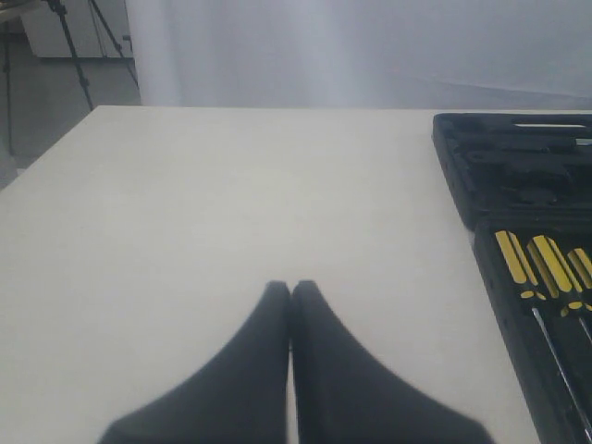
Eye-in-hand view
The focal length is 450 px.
Q1. Am I right that the spot at (x=266, y=263) is closer to the camera than the spot at (x=518, y=145), or not?
A1. yes

Q2. Am I right that the spot at (x=454, y=298) is closer to the camera than the toolbox at (x=519, y=156), or not?
A2. yes

Q3. Am I right that the spot at (x=171, y=15) is closer to the camera than the spot at (x=140, y=306), or not?
A3. no

Q4. Am I right that the spot at (x=401, y=122) is closer to the camera than the spot at (x=353, y=44), or not?
A4. yes

Q5. Measure the straight-line distance from the toolbox at (x=519, y=156) to the spot at (x=518, y=145). Tell me briefly.
A5. Just about 0.029 m.

Q6. From the spot at (x=140, y=306), how far is the spot at (x=353, y=44)? Tell me briefly.
A6. Around 0.585 m.

Q7. what is distance between the spot at (x=266, y=263) and the spot at (x=454, y=298)
Tell me briefly.
A7. About 0.155 m.

